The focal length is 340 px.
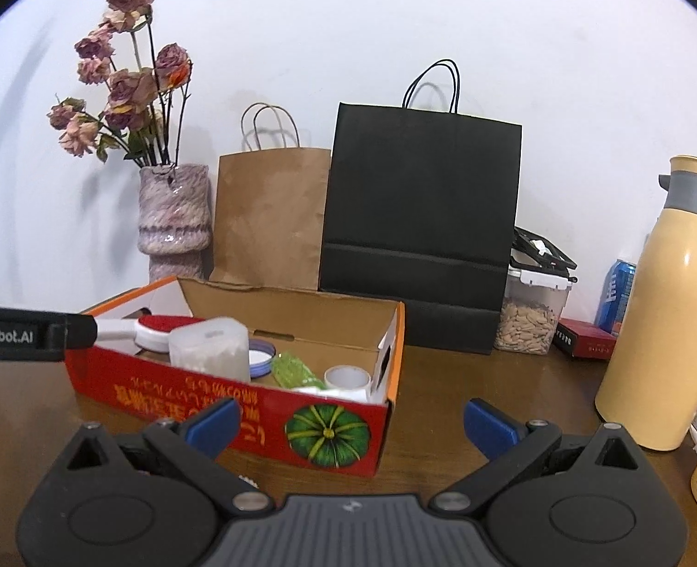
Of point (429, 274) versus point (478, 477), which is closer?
point (478, 477)

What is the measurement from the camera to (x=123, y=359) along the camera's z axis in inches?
9.04

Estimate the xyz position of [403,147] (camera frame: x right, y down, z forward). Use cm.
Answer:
(7.2, -18.1, 42.6)

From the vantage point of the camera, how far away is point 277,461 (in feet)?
0.758

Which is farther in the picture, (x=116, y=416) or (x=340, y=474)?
(x=116, y=416)

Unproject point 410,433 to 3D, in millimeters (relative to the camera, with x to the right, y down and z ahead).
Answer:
(55, 131, 278)

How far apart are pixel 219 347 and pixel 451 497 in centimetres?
22.6

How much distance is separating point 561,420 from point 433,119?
399 mm

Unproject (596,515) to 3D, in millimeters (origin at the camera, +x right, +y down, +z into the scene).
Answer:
(45, 40, 38)

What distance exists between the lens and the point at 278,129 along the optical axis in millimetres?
547

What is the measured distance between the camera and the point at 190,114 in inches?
22.09

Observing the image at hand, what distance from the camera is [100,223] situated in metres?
0.651

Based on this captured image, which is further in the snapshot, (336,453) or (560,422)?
(560,422)

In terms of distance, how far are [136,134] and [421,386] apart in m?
0.590

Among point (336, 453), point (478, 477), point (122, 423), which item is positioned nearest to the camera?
point (478, 477)

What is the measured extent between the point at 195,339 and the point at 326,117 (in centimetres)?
43.9

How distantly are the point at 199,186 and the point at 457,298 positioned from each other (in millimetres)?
438

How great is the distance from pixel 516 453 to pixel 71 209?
99.4cm

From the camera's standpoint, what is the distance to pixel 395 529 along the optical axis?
0.146 ft

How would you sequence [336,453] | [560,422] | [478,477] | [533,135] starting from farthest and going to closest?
[533,135] → [560,422] → [336,453] → [478,477]

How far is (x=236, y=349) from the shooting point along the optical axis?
25.6 cm

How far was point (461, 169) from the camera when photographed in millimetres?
415

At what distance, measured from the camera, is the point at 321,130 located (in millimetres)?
537
